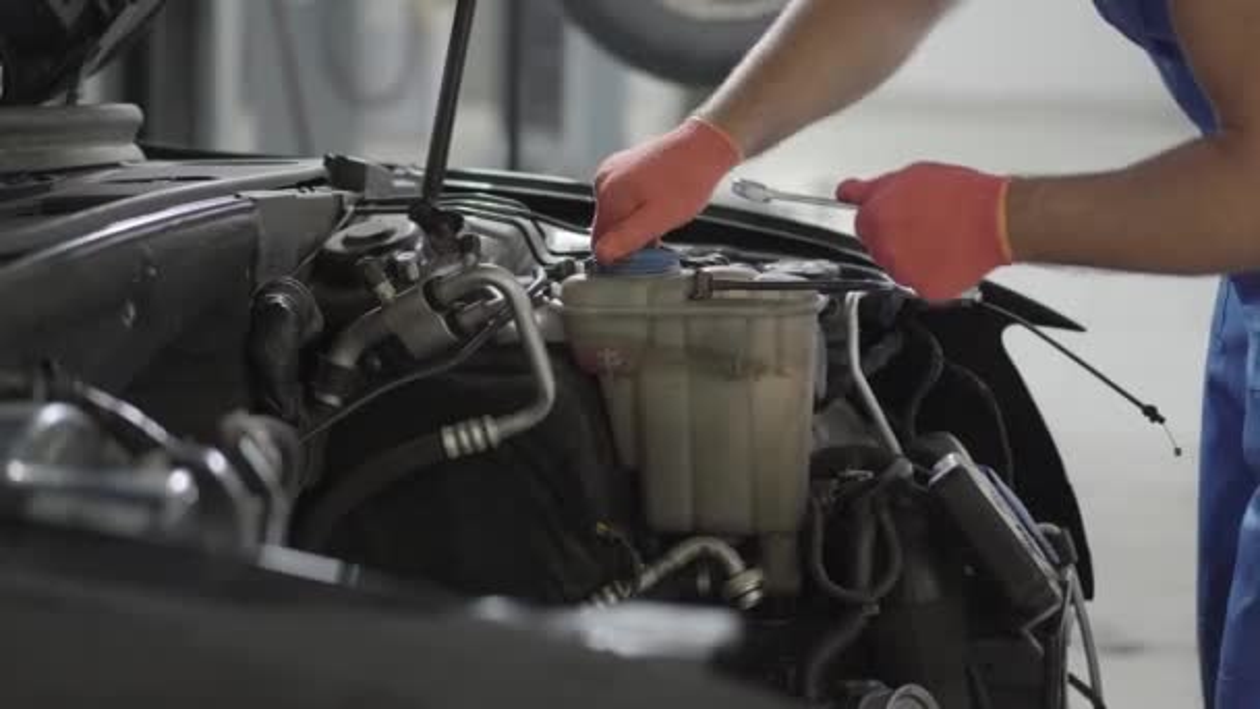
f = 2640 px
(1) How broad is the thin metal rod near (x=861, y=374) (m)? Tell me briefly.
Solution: Best guess: 0.01 m.
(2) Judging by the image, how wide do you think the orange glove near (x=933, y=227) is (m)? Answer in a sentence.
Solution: It's about 0.10 m across.
